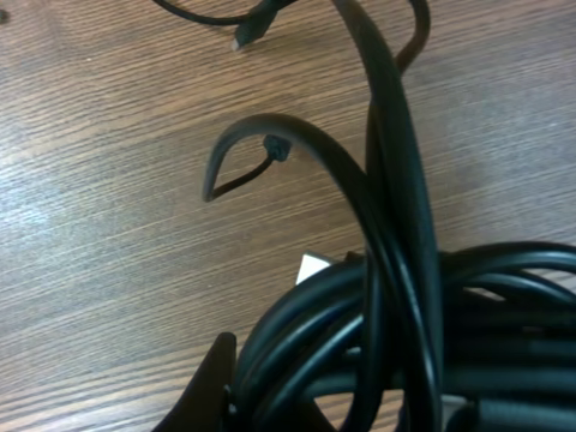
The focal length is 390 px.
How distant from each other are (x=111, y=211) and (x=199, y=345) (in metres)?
0.092

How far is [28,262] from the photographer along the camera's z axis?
20.6cm

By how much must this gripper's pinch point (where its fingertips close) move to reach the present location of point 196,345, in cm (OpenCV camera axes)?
(-4.4, 4.1, 12.7)

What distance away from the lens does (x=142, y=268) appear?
0.702ft

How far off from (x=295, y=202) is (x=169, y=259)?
78mm

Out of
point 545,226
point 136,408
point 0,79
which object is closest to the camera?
point 0,79

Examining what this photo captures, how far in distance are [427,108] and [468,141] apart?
0.030 meters

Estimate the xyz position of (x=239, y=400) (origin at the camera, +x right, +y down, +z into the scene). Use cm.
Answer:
(-0.9, 3.3, 6.9)

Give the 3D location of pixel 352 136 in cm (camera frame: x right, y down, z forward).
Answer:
(3.5, -4.5, 22.2)

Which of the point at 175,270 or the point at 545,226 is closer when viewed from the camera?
the point at 175,270

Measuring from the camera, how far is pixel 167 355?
0.723 ft

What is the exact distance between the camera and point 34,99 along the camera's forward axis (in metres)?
0.199

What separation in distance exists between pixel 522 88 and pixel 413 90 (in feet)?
0.208

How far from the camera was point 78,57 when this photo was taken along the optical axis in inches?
7.86

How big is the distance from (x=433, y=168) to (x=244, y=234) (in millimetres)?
114

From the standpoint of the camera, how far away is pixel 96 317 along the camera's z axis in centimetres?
21.3

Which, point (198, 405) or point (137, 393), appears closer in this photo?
point (198, 405)

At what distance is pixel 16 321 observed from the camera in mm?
208

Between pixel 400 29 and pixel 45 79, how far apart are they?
0.196 meters

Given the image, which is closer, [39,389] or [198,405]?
[198,405]

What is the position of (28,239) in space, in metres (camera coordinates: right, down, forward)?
(-0.146, 0.013, 0.205)

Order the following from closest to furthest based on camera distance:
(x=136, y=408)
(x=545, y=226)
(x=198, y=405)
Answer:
(x=198, y=405), (x=136, y=408), (x=545, y=226)

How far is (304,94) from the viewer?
217 mm

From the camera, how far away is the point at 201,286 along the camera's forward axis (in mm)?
219

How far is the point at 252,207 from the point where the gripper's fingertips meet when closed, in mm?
131

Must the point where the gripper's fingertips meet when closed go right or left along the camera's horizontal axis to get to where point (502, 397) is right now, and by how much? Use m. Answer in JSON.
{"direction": "right", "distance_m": 0.046}

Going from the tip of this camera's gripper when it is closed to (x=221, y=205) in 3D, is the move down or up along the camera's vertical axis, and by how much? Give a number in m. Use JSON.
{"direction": "up", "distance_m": 0.040}
